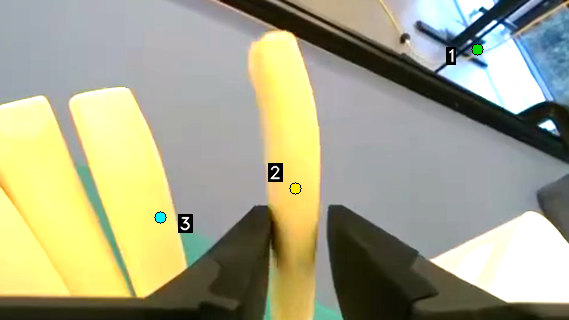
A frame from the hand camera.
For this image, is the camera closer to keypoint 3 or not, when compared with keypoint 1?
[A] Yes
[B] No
A
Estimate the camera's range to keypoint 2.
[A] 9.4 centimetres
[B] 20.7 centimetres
A
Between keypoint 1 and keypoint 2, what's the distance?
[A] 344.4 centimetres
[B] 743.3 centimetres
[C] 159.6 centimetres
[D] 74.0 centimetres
A
